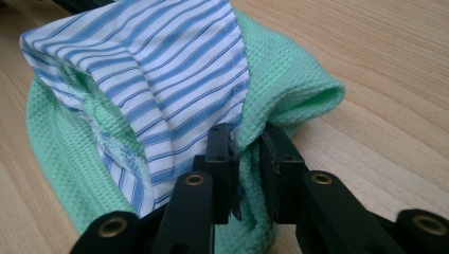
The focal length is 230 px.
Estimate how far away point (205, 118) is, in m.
0.10
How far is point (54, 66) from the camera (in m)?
0.10
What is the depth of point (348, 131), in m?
0.12
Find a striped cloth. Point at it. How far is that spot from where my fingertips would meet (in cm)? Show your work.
Where the fingertips would meet: pixel (242, 140), depth ≈ 11.2 cm
Striped cloth: pixel (156, 50), depth ≈ 11.6 cm
Ahead = object depth − fingertip depth = 11.6 − 11.2 = 0.4 cm
Right of the fingertips ≈ -4.3 cm
Down from the fingertips ≈ -4.5 cm
Total distance = √(ahead² + right² + down²) = √(0.4² + (-4.3)² + (-4.5)²) = 6.2 cm
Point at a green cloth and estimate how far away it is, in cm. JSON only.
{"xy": [294, 92], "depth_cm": 8.6}
